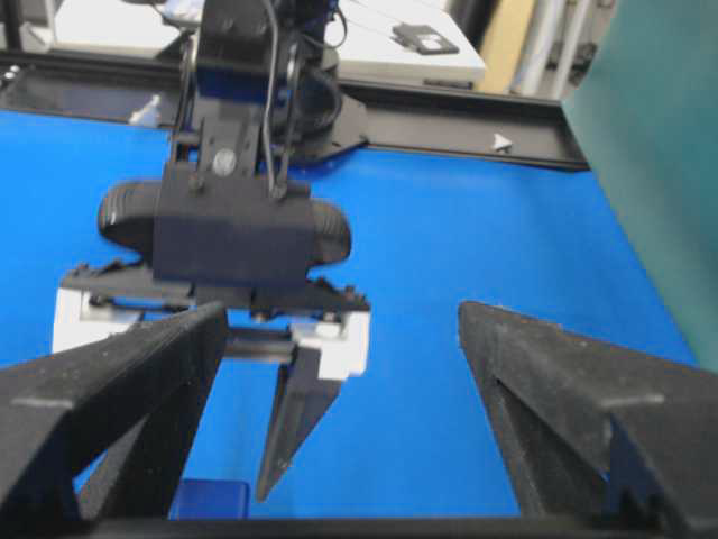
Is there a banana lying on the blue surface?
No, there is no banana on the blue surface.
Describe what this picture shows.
A wrist-camera view looks past dark gripper fingers at a bright blue surface, with a black and white robot arm reaching over it and a small blue block near the bottom.
Estimate depth: the black rail at (449, 111).
34.0 inches, roughly.
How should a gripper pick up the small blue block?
Line the fingers up with two opposite sides of the block, close gently, and lift it straight up while keeping clear of the other robot arm.
I'm trying to figure out how much farther back the surface at (307, 113) is than the surface at (502, 318). Any idea?
The surface at (307, 113) is farther by 23.5 inches.
